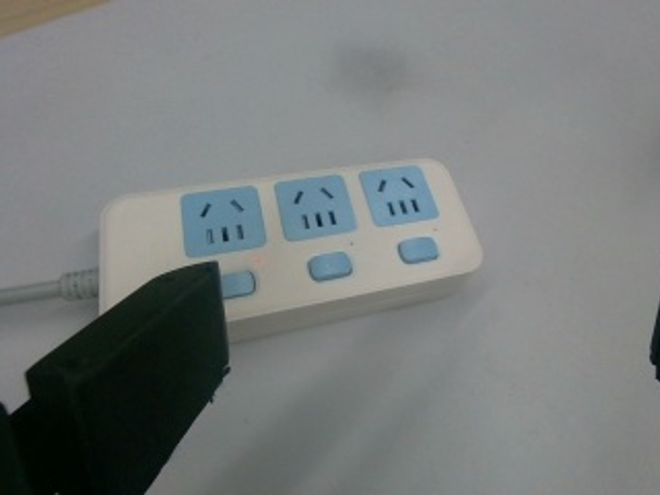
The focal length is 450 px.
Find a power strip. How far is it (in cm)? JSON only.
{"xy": [341, 242], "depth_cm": 20.6}
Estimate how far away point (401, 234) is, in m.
0.214
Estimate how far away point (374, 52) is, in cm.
32.2
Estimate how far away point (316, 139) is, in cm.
27.4
